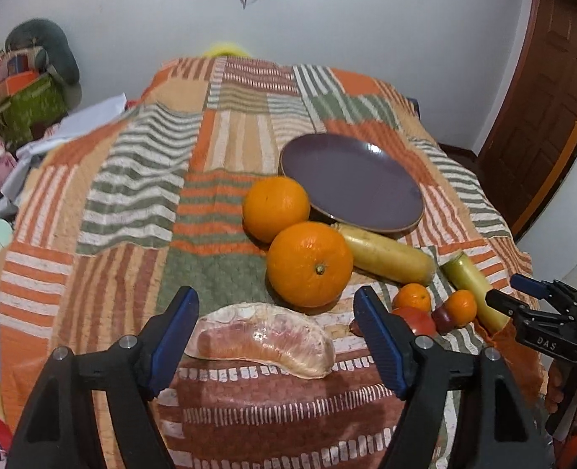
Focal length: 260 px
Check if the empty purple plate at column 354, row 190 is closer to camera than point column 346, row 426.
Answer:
No
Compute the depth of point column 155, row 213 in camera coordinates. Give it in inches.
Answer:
9.1 inches
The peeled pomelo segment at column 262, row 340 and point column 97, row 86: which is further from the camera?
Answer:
Point column 97, row 86
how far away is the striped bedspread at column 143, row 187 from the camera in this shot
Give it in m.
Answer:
0.250 meters
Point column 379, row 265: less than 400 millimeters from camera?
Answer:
Yes
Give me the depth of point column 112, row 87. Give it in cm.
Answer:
101.9 centimeters
